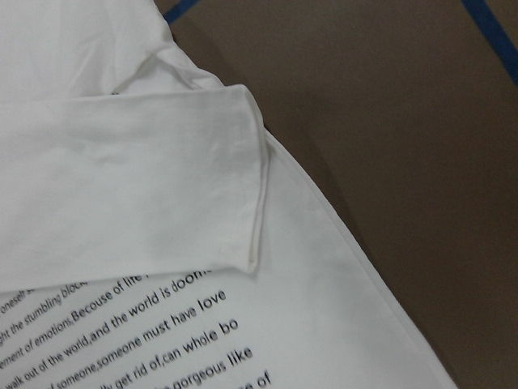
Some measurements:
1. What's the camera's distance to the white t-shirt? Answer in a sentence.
In camera coordinates, the white t-shirt has a depth of 28.8 centimeters.
